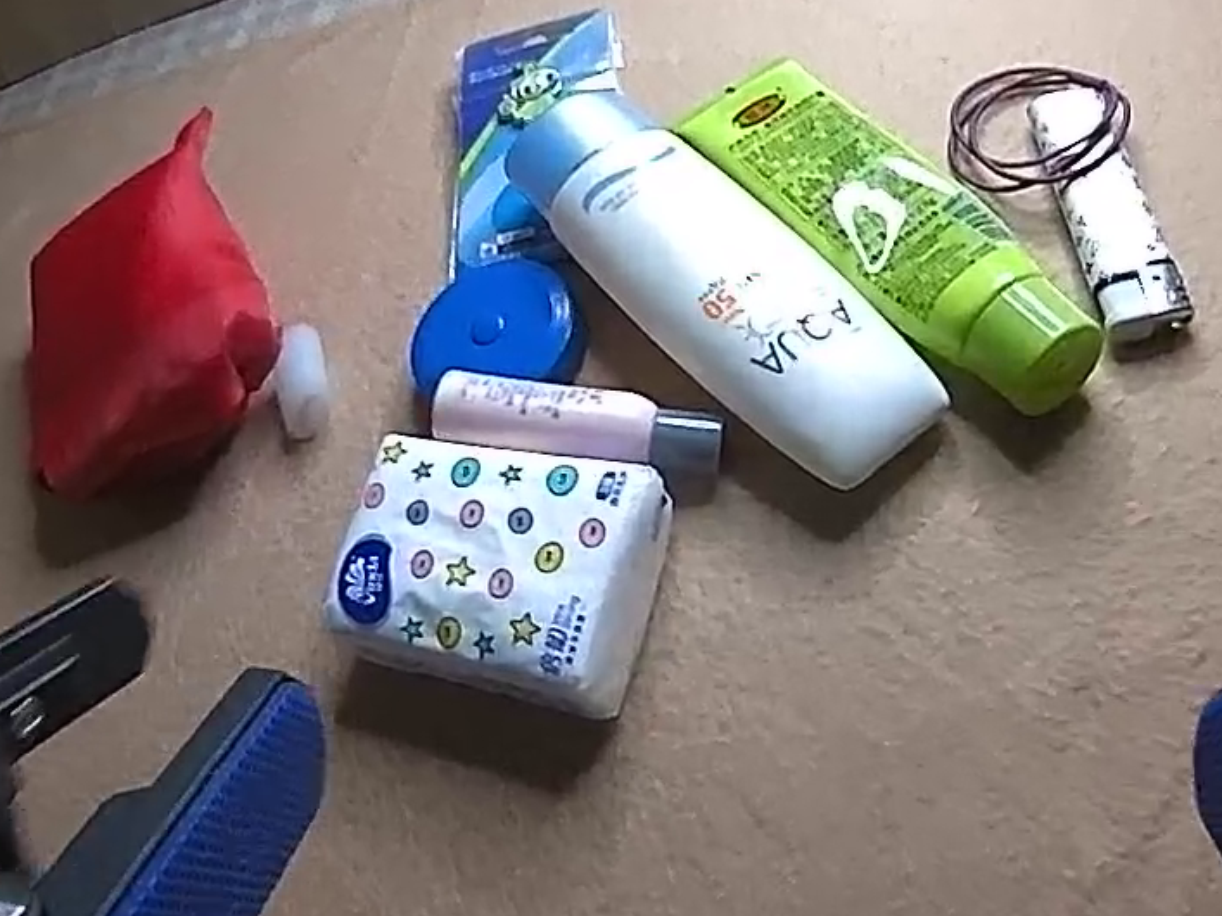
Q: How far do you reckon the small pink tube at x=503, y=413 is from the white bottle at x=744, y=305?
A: 6.4 centimeters.
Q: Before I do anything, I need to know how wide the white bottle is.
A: 4.4 centimeters.
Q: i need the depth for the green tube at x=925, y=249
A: 26.7 centimeters.
